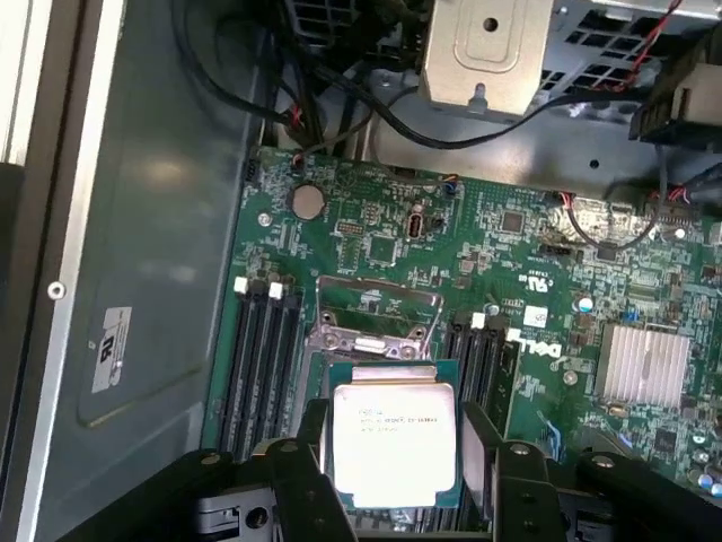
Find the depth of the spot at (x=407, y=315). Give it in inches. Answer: 10.5 in
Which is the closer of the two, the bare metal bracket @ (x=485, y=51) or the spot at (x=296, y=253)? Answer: the bare metal bracket @ (x=485, y=51)
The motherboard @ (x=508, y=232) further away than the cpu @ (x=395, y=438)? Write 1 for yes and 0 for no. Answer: 1
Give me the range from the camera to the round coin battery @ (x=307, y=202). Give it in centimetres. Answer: 26.3 cm
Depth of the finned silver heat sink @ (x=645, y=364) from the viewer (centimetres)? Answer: 25.2 cm
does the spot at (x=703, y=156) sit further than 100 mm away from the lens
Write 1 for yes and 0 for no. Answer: 1
